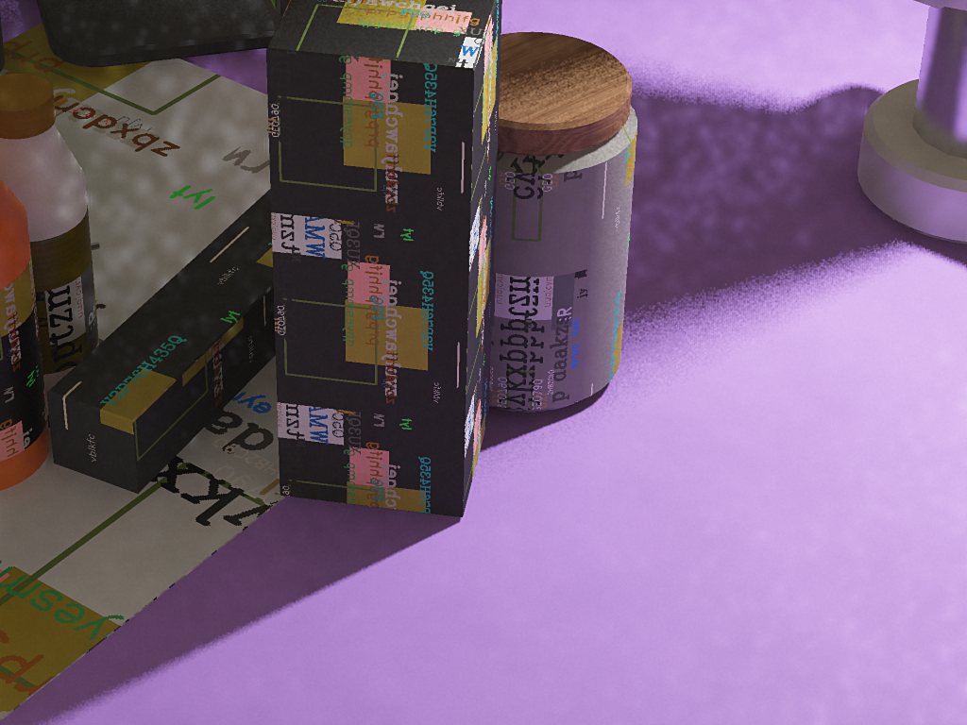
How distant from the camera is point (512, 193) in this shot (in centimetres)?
99.6

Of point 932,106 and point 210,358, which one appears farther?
point 932,106

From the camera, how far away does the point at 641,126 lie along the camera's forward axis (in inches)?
49.69

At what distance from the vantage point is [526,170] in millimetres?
989

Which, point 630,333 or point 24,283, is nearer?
point 24,283

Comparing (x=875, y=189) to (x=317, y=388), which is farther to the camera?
(x=875, y=189)

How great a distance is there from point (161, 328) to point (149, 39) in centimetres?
30.1

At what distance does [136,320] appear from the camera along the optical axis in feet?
3.442

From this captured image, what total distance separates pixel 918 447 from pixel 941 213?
0.529ft

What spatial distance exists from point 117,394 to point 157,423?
0.020 meters

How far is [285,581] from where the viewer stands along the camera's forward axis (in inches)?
38.49

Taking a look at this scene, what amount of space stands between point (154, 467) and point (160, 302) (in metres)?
0.079

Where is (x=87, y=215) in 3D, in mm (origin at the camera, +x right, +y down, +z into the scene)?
(-165, -61, 1037)

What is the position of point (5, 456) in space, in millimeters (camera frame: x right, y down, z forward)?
(-194, 38, 1008)

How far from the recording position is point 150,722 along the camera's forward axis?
35.98 inches

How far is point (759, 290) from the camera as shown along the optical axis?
114.8cm

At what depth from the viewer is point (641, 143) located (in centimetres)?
125.0
